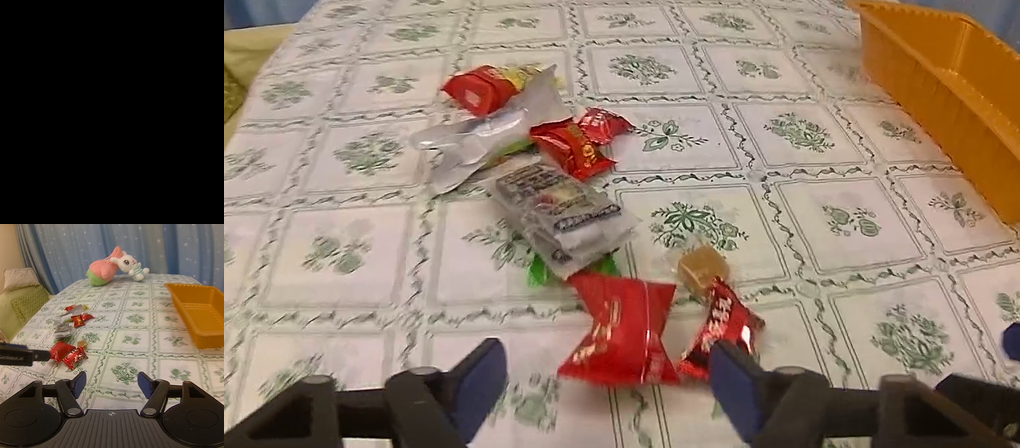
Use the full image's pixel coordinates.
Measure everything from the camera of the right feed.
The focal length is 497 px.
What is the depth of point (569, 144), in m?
0.280
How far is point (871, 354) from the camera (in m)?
0.214
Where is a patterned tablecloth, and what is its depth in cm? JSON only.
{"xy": [824, 153], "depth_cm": 31.5}
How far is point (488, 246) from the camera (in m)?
0.250
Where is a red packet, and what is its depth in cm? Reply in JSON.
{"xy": [622, 336], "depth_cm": 18.6}
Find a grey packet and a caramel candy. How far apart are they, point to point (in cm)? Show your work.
Grey packet: at (565, 209), depth ~ 22.4 cm
Caramel candy: at (701, 267), depth ~ 23.2 cm
Offset in the image plane ~ 6.9 cm
Depth offset = 23.2 - 22.4 = 0.8 cm
Distance = sqrt(offset in the image plane**2 + depth offset**2) = sqrt(6.9**2 + 0.8**2) = 6.9 cm
